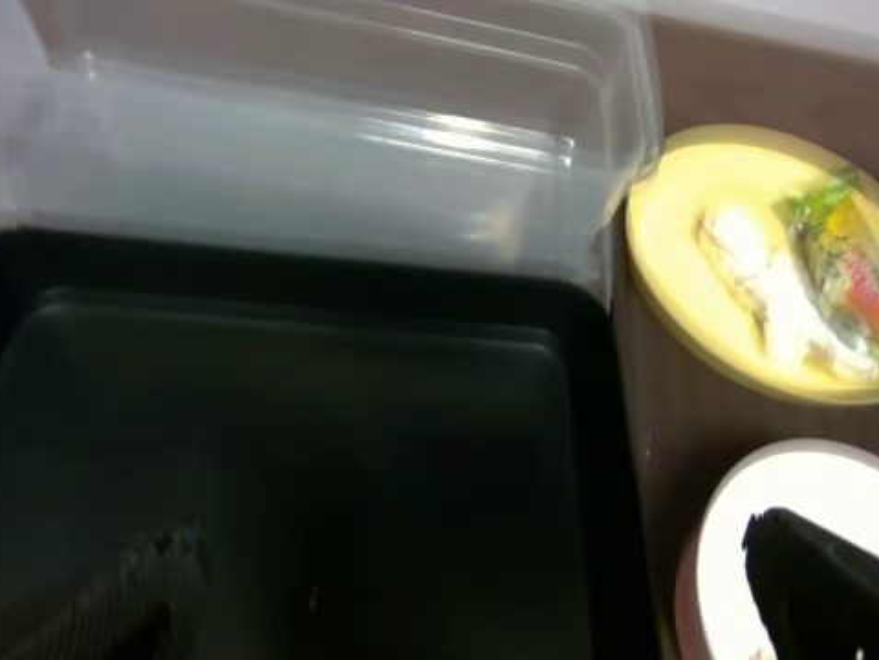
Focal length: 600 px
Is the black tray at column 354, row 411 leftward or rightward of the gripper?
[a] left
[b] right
a

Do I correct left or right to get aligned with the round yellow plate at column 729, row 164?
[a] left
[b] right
b

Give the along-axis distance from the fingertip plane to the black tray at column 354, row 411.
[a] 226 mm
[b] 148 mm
b

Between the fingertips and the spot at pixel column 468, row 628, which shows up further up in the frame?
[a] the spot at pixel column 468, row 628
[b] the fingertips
b

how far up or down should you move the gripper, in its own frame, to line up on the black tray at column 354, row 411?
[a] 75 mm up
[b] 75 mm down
b

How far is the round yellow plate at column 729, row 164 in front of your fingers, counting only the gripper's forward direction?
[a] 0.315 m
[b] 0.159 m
a

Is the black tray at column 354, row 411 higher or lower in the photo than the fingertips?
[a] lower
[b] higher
b

